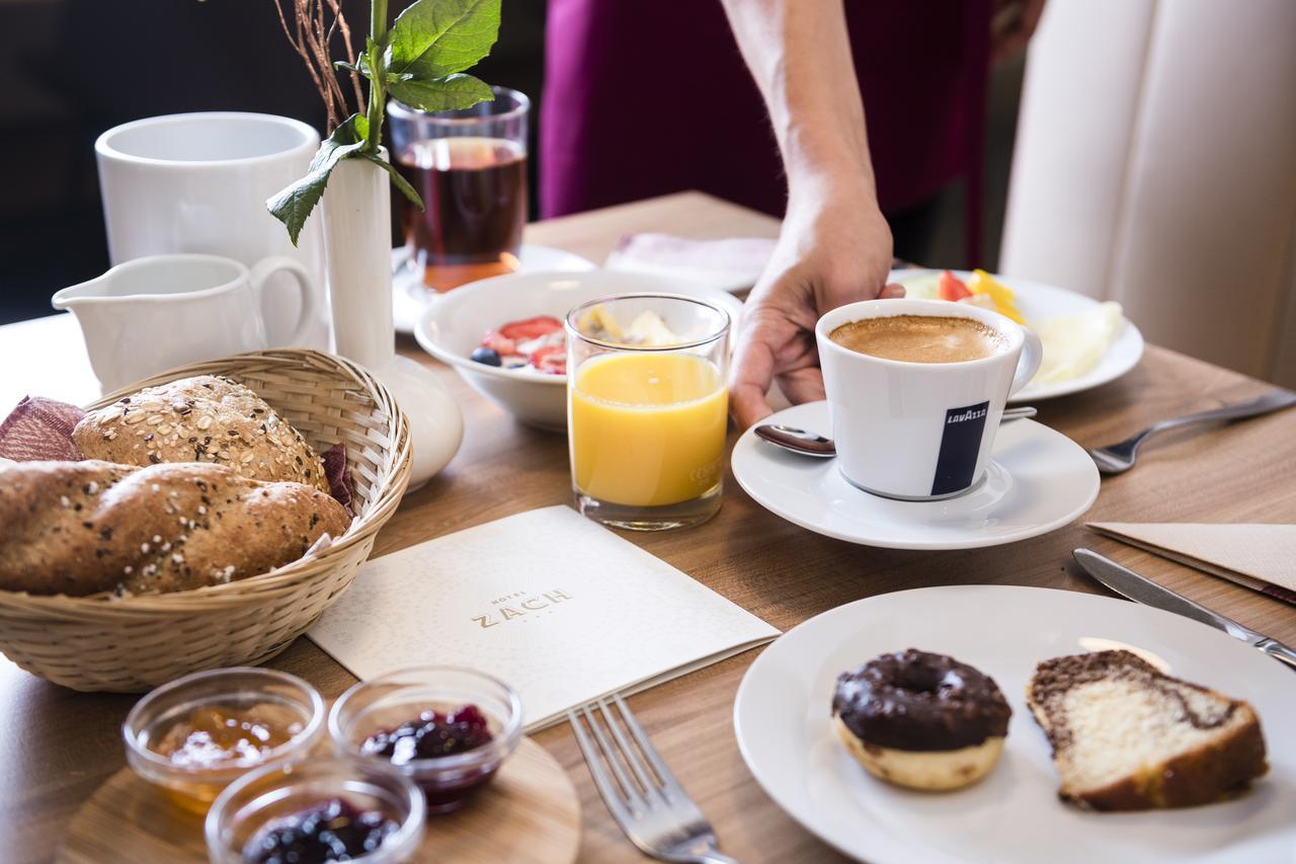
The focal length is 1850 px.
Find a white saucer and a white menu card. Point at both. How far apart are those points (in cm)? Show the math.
White saucer: pixel (963, 522), depth ≈ 79.6 cm
White menu card: pixel (537, 611), depth ≈ 76.7 cm
Gap in the image plane ≈ 18.6 cm
Depth gap = 79.6 − 76.7 = 2.9 cm
Straight-line distance = √(gap in the image plane² + depth gap²) = √(18.6² + 2.9²) = 18.8 cm
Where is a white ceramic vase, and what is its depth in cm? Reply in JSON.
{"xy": [373, 309], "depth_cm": 87.2}
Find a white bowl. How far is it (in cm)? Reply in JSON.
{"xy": [528, 301], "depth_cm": 101.7}
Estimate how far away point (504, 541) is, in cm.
82.2
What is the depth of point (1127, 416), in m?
0.96
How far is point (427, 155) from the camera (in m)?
1.10
